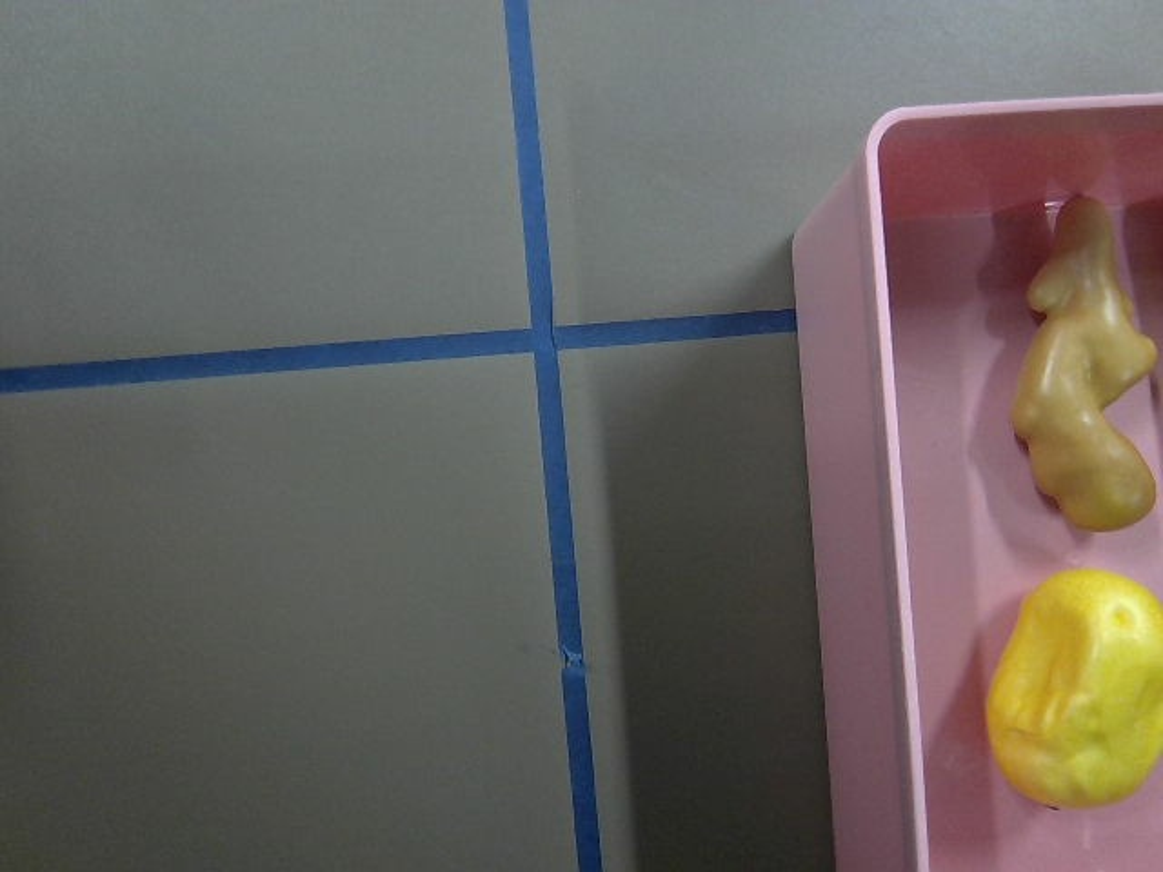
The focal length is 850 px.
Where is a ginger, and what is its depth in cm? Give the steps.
Pixel: (1087, 355)
Edges: (1082, 527), (1086, 198)
Apparent size = √((1086 − 1082)² + (527 − 198)²) = 329 px
True size ≈ 13.4 cm
Depth = focal length × true size ÷ apparent size = 850 × 13.4 ÷ 329 = 34.6 cm
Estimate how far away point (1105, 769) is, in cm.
31.6
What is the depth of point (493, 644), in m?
0.351
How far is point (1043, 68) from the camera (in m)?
0.369
